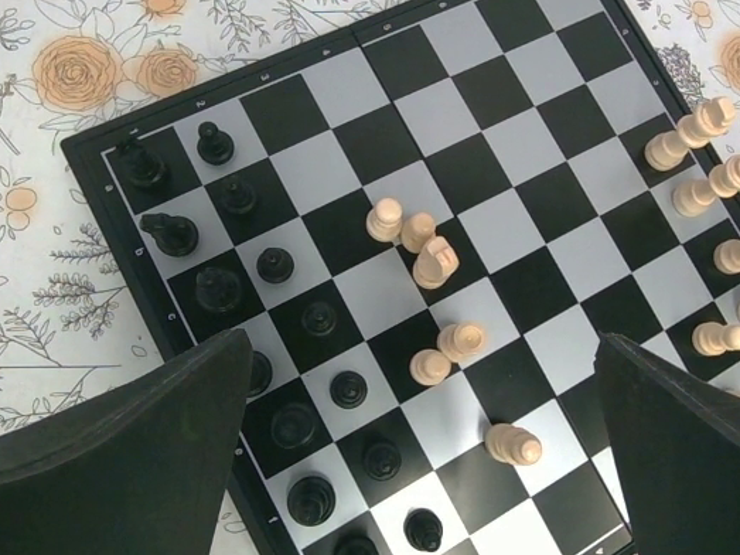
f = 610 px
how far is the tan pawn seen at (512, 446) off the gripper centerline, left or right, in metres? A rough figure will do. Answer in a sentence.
The lateral shift required before the jaws line up with the tan pawn seen at (512, 446) is 0.03 metres to the right.

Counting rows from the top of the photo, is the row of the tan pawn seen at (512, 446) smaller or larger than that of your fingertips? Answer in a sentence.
The row number is larger for the tan pawn seen at (512, 446).

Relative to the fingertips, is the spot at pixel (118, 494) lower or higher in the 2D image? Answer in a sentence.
In the 2D image, the spot at pixel (118, 494) appears lower than the fingertips.

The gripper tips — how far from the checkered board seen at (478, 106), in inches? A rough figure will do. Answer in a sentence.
The checkered board seen at (478, 106) sits 7 inches from the gripper's fingertips.

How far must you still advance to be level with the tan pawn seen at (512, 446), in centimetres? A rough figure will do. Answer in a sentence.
To be level with the tan pawn seen at (512, 446), the gripper must still advance 2 centimetres.

